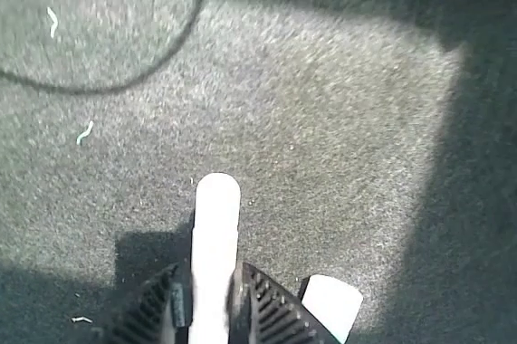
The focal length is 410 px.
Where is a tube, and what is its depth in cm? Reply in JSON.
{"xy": [333, 303], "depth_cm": 16.3}
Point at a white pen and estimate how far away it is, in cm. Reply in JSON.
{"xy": [215, 213], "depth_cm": 12.8}
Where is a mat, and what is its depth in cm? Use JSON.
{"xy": [363, 127], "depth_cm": 15.6}
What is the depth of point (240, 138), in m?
0.155
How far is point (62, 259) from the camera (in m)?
0.161
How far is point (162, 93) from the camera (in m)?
0.151
